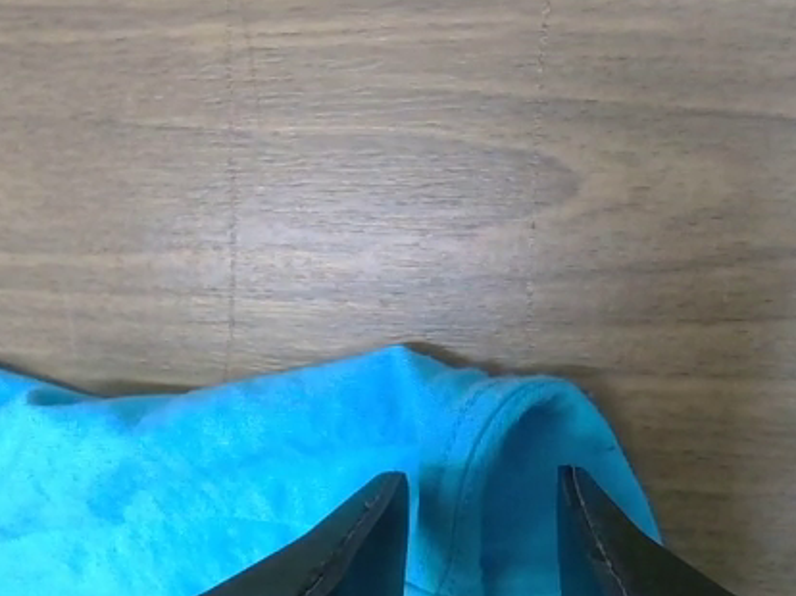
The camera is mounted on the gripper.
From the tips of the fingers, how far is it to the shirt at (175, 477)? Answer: 3.0 in.
